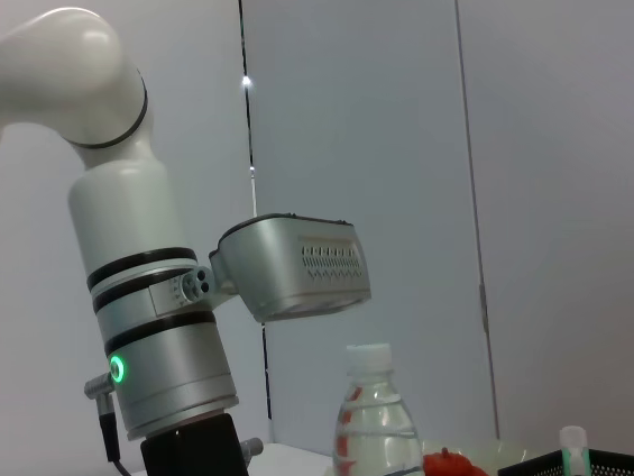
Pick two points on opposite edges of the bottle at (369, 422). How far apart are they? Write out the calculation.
Physical span ~ 4.9 cm
Edges: (338, 422), (412, 422)
Span in pixels = 412 - 338 = 74 px
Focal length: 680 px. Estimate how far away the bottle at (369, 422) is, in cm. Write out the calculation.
Depth = focal length * physical span / span in pixels = 680 * 4.9 / 74 = 45.0 cm
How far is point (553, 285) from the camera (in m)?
0.628
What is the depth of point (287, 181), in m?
0.968
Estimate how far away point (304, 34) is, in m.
0.931
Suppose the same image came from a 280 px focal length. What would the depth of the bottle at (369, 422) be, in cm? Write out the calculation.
Depth = focal length * physical span / span in pixels = 280 * 4.9 / 74 = 18.5 cm
